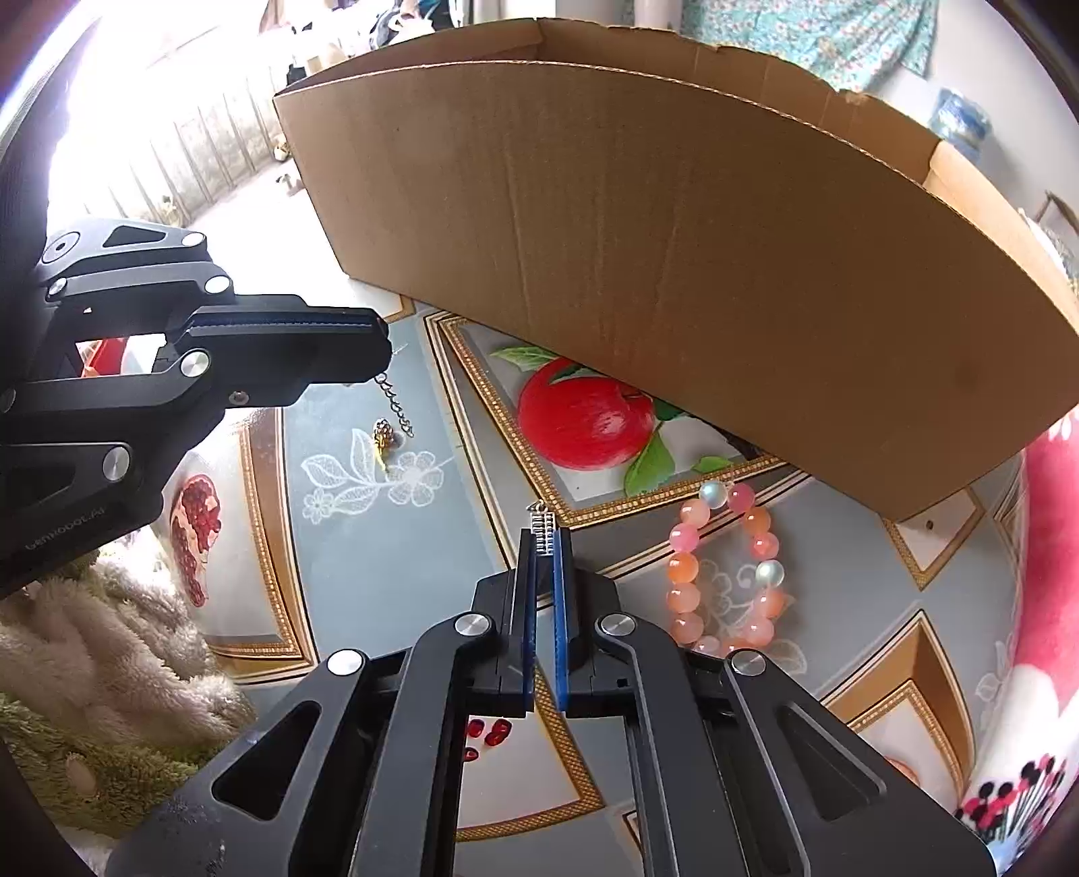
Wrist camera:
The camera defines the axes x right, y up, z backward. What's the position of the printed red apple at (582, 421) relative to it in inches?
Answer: [0.5, 0.4, -6.6]
